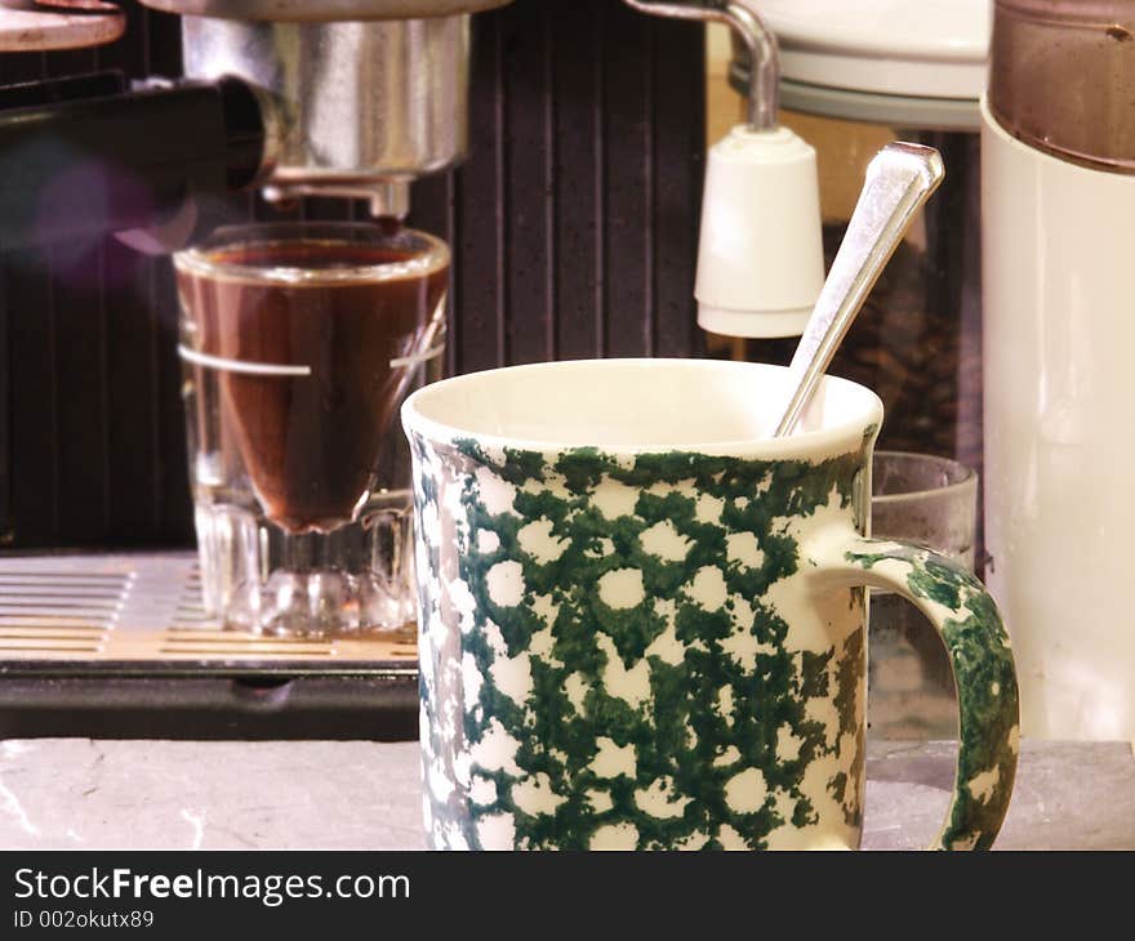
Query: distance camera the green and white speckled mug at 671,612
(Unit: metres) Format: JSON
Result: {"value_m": 0.445}
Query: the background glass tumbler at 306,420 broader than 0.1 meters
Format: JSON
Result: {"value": false}
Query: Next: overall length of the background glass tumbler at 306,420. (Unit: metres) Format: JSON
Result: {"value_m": 0.096}
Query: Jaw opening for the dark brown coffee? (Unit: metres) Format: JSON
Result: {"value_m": 0.052}
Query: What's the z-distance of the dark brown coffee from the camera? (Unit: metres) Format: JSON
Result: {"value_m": 0.653}
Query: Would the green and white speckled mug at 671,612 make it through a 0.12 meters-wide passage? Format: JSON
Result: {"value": true}
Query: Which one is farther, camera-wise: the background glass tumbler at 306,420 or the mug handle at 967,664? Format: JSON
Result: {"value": "background glass tumbler"}
